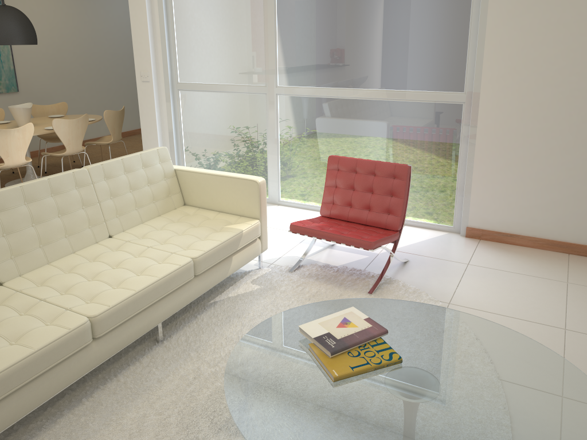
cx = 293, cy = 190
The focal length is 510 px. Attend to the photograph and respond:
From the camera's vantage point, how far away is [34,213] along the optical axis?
3031 mm

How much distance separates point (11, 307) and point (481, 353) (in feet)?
7.49

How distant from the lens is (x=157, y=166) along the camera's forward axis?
12.9 ft

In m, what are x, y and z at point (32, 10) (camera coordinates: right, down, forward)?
(-3.94, -2.72, 7.65)

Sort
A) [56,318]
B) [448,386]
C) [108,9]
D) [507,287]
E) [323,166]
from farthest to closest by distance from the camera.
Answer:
[108,9], [323,166], [507,287], [56,318], [448,386]

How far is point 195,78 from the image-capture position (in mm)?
5640

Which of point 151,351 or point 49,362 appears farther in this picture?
point 151,351

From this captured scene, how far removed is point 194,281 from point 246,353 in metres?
1.05

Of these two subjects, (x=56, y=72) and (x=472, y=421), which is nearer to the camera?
(x=472, y=421)

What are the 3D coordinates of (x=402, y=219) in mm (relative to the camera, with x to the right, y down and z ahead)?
(832, 226, 3868)

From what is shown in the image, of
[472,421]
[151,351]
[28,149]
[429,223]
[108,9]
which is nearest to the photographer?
[472,421]

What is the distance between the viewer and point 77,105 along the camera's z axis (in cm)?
855

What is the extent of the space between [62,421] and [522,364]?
2.10 metres

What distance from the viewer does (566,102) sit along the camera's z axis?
393 centimetres

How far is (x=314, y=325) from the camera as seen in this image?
235 cm

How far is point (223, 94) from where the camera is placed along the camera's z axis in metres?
5.51

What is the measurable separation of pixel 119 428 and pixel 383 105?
343cm

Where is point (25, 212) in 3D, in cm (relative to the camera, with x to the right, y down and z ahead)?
(-158, 13, 299)

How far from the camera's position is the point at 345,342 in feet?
7.28

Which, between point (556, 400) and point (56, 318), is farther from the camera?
point (56, 318)

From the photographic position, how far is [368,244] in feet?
11.4

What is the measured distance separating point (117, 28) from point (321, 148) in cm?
582

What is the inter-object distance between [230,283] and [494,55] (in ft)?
9.05
